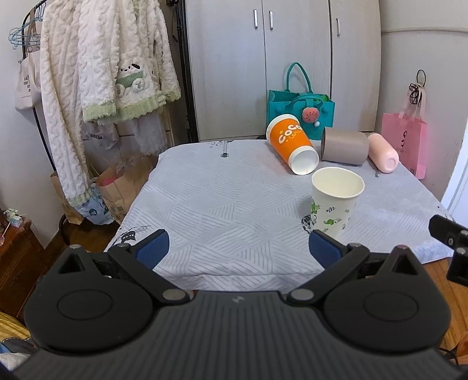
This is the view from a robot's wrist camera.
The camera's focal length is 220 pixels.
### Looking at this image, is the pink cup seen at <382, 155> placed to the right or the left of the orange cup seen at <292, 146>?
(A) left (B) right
B

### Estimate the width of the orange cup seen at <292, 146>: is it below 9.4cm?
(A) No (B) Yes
B

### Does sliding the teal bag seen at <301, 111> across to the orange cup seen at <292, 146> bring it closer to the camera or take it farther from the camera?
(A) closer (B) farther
A

